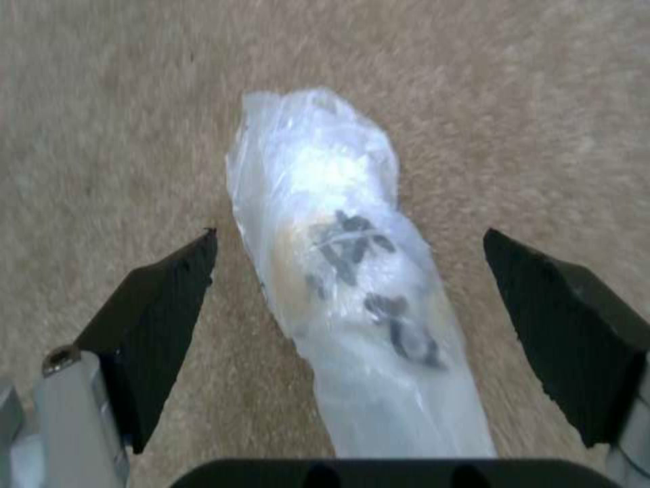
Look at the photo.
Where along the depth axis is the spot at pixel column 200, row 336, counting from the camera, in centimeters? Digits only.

24.8

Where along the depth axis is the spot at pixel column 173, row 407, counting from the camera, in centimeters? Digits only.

23.7

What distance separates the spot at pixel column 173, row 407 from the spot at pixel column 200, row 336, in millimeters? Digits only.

41

